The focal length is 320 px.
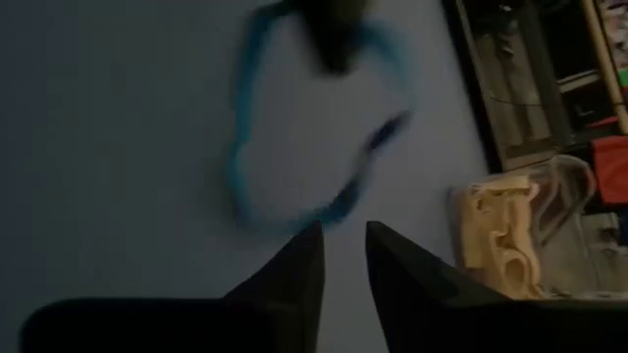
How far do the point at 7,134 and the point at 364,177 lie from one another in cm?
22.7

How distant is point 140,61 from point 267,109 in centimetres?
8.2

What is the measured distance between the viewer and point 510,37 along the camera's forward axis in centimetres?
248.2

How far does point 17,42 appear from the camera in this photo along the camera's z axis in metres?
0.144

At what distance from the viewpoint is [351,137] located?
279 millimetres

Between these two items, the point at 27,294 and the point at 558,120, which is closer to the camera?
the point at 27,294

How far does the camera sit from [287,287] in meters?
0.061

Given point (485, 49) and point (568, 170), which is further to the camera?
point (485, 49)

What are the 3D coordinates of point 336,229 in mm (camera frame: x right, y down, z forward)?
(15, 40, 247)

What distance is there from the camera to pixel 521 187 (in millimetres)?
371

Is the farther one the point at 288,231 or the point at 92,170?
the point at 288,231

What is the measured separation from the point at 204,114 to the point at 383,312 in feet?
0.521

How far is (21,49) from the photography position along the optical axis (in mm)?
145

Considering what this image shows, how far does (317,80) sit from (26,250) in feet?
0.696

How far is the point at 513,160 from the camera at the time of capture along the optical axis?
2.636m

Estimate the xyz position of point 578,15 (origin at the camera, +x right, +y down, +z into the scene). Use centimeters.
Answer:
(178.9, -111.5, 216.6)

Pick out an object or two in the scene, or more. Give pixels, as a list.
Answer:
- band (245, 168)

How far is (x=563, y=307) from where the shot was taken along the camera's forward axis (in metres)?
0.035
